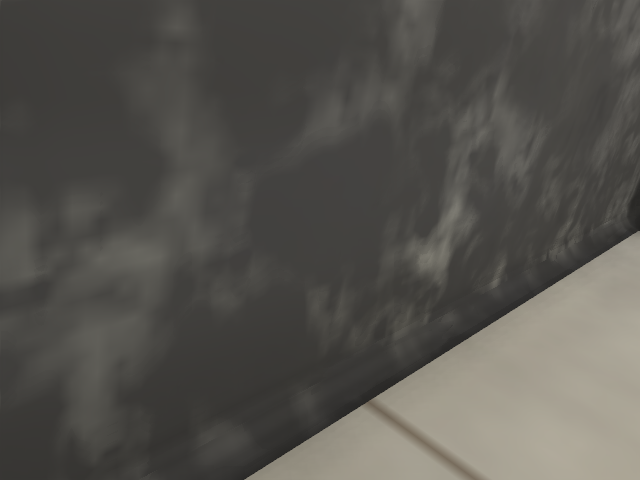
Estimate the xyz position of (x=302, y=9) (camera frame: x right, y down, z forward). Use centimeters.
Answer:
(-0.6, -7.3, 18.5)

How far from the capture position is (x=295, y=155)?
21.0 centimetres

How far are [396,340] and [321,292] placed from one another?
0.091m

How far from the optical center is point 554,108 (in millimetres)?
372

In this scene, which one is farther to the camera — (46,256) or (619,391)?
(619,391)

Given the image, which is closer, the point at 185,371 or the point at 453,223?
the point at 185,371

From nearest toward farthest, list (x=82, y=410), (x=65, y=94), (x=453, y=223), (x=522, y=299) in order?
1. (x=65, y=94)
2. (x=82, y=410)
3. (x=453, y=223)
4. (x=522, y=299)

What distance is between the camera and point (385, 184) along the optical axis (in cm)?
26.2

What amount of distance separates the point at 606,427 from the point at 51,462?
0.882 feet

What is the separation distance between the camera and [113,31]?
5.64 inches

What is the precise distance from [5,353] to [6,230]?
3.6cm

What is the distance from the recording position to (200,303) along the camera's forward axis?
0.672 feet

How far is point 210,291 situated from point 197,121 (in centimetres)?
6.3

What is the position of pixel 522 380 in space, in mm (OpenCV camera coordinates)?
(116, 81, 335)

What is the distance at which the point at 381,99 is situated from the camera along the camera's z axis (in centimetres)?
23.4

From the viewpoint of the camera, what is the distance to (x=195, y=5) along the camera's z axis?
0.514 ft

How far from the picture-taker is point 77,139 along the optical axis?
0.484ft

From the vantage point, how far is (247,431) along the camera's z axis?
0.250 metres

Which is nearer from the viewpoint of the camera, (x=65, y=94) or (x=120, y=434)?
(x=65, y=94)

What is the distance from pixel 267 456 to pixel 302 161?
12.6 centimetres

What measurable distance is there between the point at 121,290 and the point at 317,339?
0.117 meters

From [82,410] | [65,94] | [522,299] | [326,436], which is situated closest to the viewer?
[65,94]

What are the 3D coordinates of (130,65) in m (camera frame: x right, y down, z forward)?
(-0.049, -0.045, 0.150)
